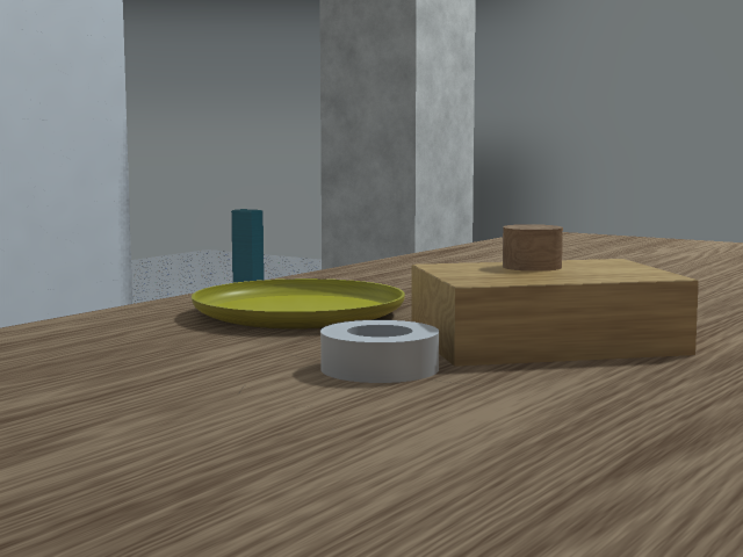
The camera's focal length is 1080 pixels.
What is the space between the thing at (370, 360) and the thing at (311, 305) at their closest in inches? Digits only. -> 2.6
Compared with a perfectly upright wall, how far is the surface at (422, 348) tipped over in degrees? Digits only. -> 0
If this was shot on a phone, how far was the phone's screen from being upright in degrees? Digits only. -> 8
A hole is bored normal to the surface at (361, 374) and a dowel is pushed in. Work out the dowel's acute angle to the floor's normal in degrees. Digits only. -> 90
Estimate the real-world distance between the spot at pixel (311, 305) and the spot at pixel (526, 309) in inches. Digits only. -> 7.6
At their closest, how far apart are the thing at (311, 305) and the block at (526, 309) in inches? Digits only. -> 0.9
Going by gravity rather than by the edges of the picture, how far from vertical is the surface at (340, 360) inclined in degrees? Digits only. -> 0
